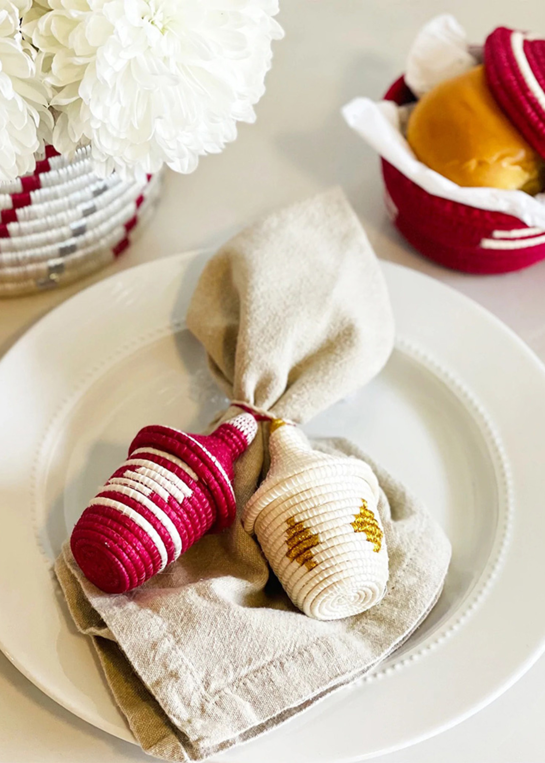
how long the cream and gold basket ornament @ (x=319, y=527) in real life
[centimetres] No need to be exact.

9

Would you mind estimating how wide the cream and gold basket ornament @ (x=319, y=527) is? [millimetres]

54

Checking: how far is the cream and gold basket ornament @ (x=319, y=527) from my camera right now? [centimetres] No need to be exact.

51

